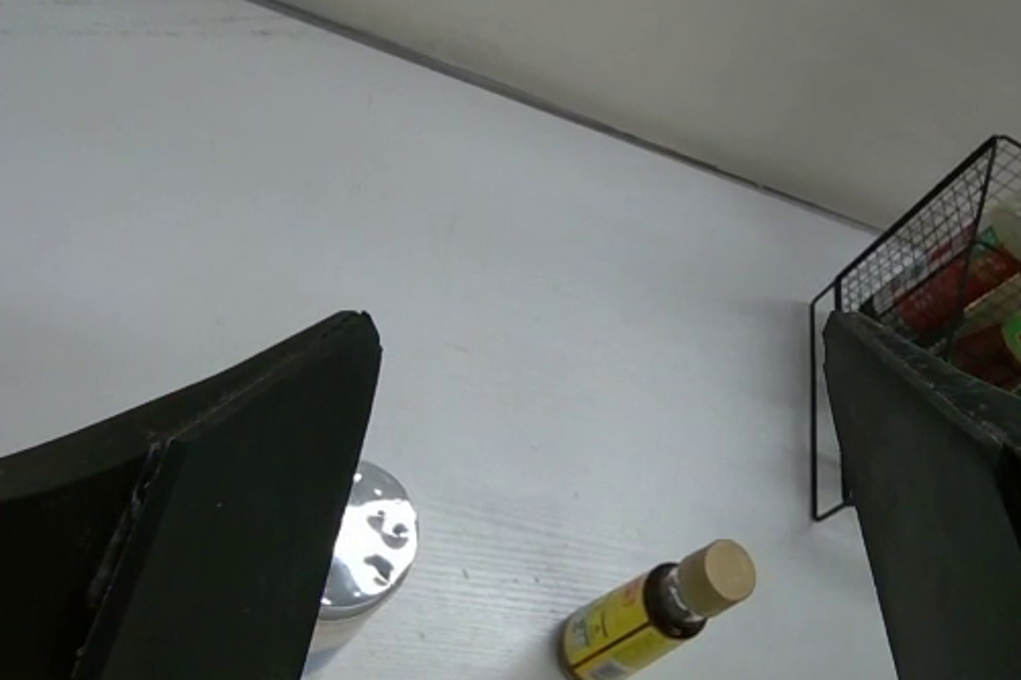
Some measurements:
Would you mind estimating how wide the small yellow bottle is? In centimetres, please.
3.5 cm
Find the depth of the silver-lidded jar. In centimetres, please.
28.9 cm
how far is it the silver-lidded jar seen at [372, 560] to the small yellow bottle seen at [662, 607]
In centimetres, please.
14.9 cm
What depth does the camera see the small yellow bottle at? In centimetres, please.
37.4 cm
